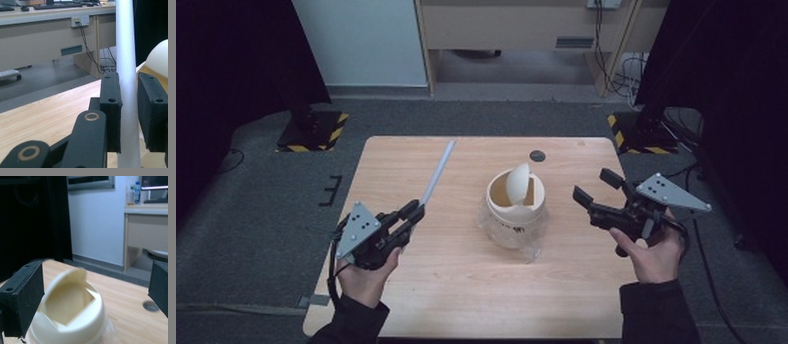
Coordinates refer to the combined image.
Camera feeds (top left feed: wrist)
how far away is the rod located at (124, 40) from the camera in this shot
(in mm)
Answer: 109 mm.
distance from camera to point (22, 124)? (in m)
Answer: 0.484 m.
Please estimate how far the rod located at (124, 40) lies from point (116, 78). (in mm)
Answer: 28 mm.
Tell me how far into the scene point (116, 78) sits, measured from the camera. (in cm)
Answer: 9.7 cm.
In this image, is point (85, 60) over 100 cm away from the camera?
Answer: Yes.
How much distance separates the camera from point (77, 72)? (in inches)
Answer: 83.3 in.
